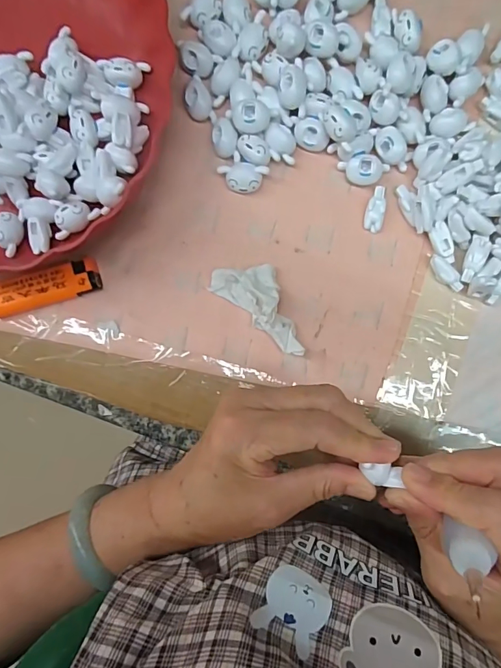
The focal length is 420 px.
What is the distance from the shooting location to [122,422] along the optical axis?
32.0cm

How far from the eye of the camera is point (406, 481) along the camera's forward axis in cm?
19.4

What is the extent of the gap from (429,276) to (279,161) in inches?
5.21

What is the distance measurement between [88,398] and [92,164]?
161 mm

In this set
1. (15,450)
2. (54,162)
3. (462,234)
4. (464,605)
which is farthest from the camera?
(15,450)

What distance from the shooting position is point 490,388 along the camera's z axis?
281 mm

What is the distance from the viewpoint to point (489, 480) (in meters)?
0.183

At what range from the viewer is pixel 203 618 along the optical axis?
0.572 ft

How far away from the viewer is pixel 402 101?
292 millimetres

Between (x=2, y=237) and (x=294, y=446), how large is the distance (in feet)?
0.826

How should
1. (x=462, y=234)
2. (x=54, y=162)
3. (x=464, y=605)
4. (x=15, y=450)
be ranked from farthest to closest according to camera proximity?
(x=15, y=450), (x=54, y=162), (x=462, y=234), (x=464, y=605)

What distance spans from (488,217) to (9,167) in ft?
1.037

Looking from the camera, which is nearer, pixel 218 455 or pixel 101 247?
pixel 218 455

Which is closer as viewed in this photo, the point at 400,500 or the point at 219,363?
the point at 400,500

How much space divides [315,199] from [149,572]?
25.6 centimetres

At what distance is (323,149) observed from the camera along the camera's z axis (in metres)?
0.303

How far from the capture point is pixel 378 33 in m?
0.305

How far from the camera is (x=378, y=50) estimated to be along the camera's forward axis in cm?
29.9

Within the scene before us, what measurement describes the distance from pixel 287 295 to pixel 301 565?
17.6 cm

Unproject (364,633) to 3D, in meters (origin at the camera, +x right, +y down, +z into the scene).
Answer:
(0.053, 0.140, 0.178)

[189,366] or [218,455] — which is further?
[189,366]

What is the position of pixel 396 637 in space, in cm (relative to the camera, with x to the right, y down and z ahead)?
(6.9, 14.3, 17.8)

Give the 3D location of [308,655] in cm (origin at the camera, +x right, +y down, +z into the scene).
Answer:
(2.5, 13.8, 16.5)
